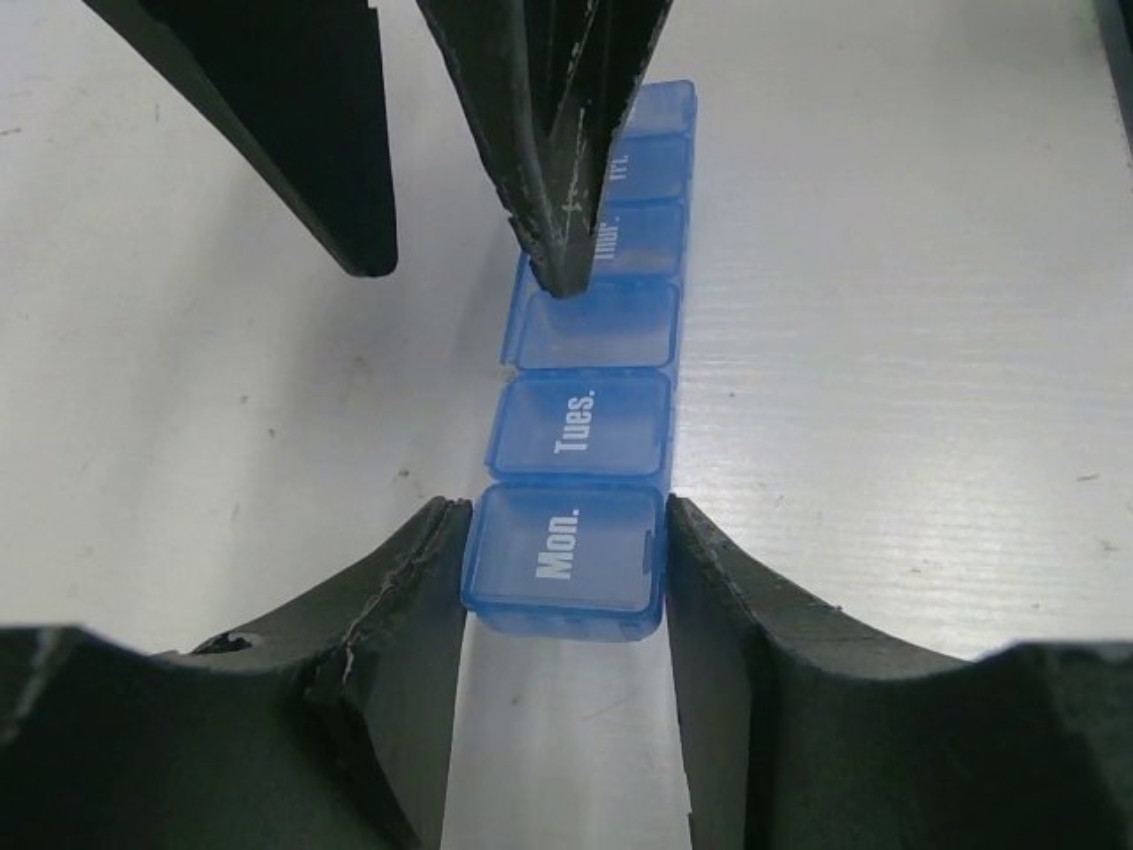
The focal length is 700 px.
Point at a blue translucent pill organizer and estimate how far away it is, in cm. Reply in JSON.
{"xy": [563, 556], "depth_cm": 13.4}
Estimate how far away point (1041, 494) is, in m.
0.178
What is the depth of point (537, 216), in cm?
12.2
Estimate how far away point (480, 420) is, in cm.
20.9
